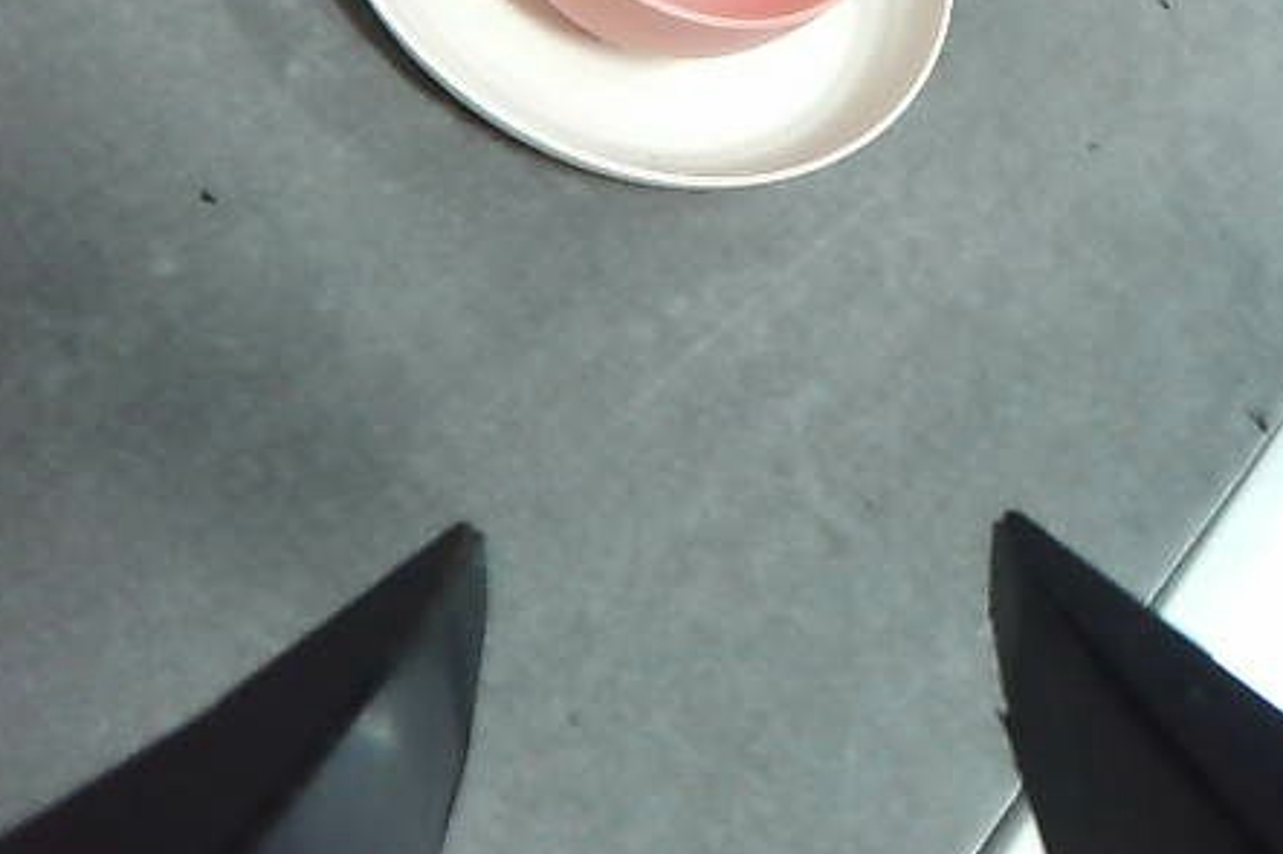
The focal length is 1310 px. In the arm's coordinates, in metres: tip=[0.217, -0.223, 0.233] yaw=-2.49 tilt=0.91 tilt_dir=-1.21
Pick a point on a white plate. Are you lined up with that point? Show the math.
White plate: at (774, 111)
Going straight down, the gripper lands at: (430, 801)
Offset right in the picture ≈ 0.082 m
Offset up in the picture ≈ 0.197 m
Picture right, in the arm's axes = (cos(yaw), sin(yaw)) = (cos(-2.49), sin(-2.49)) = (-0.795, -0.606)
Picture up, in the arm's axes = (-sin(yaw), cos(yaw)) = (0.606, -0.795)
Move = offset right × picture right + offset up × picture up = 0.082 × (-0.795, -0.606) + 0.197 × (0.606, -0.795) = (0.054, -0.206) m
New position = tip + move = (0.217, -0.223) + (0.054, -0.206) = (0.271, -0.429) m
Length of the move = √(0.054² + (-0.206)²) = 0.213 m
Lined up (within 0.02 m)? 0.213 ≥ 0.02, so no
